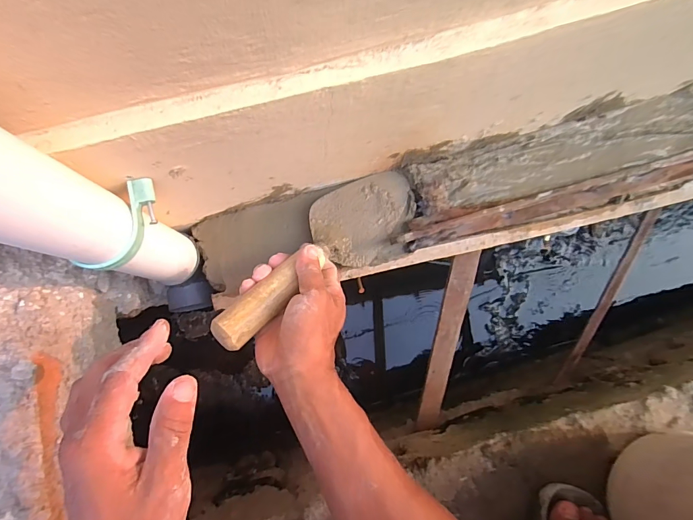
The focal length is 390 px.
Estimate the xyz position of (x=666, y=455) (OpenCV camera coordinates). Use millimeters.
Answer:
(334, 205, 443)

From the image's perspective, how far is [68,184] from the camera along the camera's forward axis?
0.23 m

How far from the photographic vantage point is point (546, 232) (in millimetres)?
478

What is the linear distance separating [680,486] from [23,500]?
22.75 inches

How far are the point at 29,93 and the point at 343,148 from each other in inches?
9.32

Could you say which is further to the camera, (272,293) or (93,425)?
(272,293)

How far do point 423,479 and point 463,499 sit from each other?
58mm

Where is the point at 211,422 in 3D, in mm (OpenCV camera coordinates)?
(-282, 334, 779)

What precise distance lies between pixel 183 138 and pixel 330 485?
0.912ft

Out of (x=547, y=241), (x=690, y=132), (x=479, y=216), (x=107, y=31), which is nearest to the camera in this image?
(x=107, y=31)

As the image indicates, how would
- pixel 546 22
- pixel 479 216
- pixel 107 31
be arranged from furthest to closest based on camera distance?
pixel 479 216 → pixel 546 22 → pixel 107 31

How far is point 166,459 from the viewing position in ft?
0.67

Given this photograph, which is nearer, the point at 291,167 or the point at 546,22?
the point at 546,22

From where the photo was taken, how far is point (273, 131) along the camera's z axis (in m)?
0.29

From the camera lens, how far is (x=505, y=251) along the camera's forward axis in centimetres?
89.2

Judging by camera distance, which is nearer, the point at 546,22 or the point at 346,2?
the point at 346,2

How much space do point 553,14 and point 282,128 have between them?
200mm

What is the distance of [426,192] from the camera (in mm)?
453

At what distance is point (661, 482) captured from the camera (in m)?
0.42

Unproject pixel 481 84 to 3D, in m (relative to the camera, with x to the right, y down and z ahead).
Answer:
(0.105, -0.139, 0.319)

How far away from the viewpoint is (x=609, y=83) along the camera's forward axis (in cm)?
40.6

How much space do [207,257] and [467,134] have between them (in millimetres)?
316

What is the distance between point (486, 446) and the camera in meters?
0.50
